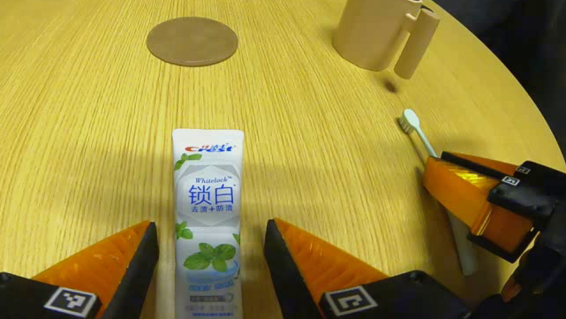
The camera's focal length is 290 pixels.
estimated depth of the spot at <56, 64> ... 18 centimeters
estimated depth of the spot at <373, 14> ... 23 centimeters
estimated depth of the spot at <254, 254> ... 16 centimeters
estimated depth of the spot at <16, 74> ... 16 centimeters
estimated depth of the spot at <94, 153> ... 16 centimeters
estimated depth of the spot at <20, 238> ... 11 centimeters
